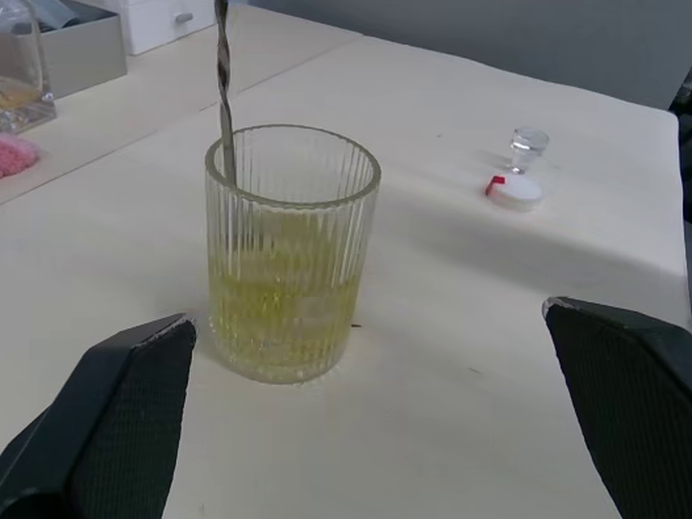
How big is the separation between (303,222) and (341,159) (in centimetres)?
5.7

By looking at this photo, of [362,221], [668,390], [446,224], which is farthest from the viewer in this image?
[446,224]

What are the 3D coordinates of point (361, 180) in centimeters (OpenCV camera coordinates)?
(0.6, -3.3, 22.0)

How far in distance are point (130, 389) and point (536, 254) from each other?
310 millimetres

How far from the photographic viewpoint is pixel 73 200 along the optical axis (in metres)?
0.317

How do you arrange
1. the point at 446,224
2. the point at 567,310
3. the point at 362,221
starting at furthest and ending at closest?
the point at 446,224 → the point at 362,221 → the point at 567,310

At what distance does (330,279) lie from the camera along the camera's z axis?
0.662 feet

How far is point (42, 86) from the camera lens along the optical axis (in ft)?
1.243

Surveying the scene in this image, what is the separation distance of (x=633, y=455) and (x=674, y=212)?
40.5 cm

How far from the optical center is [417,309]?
0.280 metres

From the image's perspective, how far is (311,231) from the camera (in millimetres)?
186

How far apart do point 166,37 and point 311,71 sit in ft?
0.536

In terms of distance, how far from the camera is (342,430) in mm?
215

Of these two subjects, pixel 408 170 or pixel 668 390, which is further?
pixel 408 170

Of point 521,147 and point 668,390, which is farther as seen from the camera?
point 521,147

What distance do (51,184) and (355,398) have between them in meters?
0.243

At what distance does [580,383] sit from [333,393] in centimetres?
15.2

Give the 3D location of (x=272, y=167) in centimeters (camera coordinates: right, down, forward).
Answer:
(-3.2, -4.0, 22.8)

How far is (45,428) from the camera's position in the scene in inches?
2.33

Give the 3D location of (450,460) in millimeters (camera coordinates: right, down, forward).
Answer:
(42, 81, 209)

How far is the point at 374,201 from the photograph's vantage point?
0.655ft

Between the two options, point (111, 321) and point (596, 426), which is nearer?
point (596, 426)

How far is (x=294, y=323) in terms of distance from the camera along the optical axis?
8.30 inches
